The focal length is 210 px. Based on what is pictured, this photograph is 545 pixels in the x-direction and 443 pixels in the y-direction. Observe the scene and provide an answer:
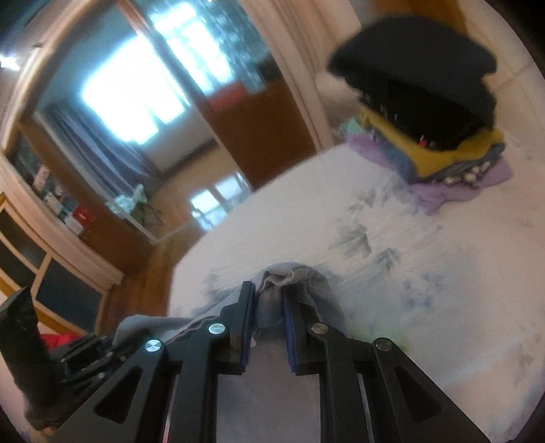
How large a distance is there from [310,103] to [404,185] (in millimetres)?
1029

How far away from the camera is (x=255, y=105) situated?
1201 millimetres

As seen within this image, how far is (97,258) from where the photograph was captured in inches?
75.27

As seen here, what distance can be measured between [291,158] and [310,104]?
0.471 meters

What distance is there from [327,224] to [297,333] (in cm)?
24.6

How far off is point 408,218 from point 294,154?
1.323 m

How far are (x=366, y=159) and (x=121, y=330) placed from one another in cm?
44.8

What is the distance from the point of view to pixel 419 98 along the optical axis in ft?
0.612

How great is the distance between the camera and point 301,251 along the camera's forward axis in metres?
0.298

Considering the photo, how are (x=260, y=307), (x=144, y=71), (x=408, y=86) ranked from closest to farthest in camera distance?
1. (x=260, y=307)
2. (x=408, y=86)
3. (x=144, y=71)

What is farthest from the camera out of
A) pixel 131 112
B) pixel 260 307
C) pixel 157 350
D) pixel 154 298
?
pixel 131 112

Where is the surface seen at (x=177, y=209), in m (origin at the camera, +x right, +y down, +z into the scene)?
(-1.190, -0.161, 2.460)

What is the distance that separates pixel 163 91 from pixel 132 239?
7.728 ft

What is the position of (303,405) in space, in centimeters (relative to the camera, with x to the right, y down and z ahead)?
(2.8, 16.0, 12.9)

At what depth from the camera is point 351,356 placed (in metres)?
0.061

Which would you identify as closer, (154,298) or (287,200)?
(287,200)

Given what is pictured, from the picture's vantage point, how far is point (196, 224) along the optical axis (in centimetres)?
199.8

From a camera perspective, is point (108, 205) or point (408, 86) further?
point (108, 205)

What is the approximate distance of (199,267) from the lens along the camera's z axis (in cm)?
37.6

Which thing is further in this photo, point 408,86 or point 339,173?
point 339,173

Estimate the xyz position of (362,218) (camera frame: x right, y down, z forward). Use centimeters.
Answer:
(13.0, -0.6, 28.6)

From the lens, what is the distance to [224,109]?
1.197 m

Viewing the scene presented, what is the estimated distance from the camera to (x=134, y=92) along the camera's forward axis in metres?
2.368
